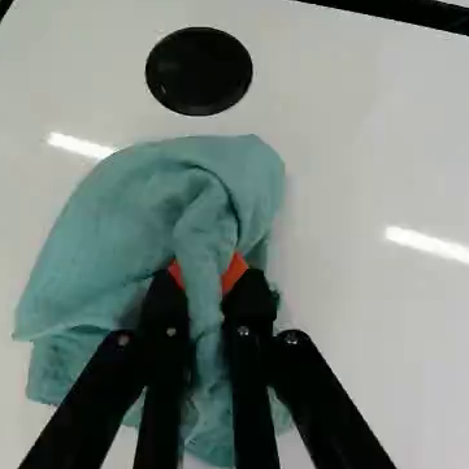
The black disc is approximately 9.0 cm in width.
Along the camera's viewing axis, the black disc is 25.8 cm out.
